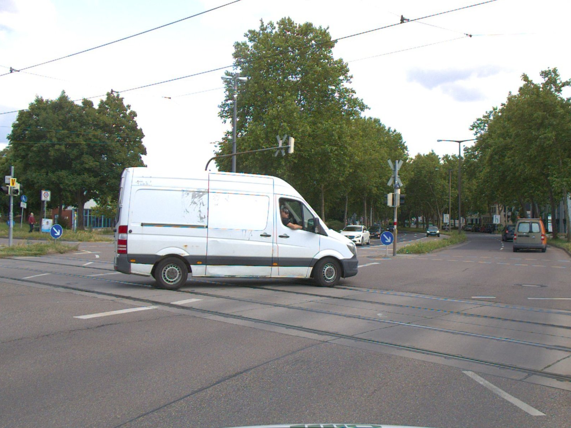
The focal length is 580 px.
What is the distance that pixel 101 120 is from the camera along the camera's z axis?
53.2 m

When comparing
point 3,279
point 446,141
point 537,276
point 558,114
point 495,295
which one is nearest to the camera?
point 495,295

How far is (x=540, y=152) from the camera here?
42873 millimetres

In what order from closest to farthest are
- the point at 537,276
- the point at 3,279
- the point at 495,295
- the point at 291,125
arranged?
1. the point at 495,295
2. the point at 3,279
3. the point at 537,276
4. the point at 291,125

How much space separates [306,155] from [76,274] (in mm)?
31755

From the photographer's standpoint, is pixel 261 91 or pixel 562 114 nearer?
pixel 562 114

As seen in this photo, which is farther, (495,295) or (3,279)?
(3,279)

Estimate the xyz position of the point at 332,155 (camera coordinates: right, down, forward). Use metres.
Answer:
(3.75, -4.50, 46.28)

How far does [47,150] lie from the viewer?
51.8 meters

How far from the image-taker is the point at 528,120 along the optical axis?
1716 inches

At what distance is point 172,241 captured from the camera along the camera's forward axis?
12678 mm

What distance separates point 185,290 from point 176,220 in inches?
58.1

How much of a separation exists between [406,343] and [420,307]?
328 centimetres

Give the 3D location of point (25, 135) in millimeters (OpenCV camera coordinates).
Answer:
(-24742, -7142, 55802)

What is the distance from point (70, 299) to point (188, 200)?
3313 mm

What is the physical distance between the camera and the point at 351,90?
1992 inches

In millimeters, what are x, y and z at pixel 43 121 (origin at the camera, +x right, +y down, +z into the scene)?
(-20899, -7583, 50439)

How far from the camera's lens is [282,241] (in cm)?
1333

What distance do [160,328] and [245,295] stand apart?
3.99 meters

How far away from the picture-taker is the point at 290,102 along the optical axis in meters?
47.1

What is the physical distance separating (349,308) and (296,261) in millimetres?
3372

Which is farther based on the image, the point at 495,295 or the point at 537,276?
the point at 537,276

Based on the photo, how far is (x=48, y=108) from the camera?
173ft
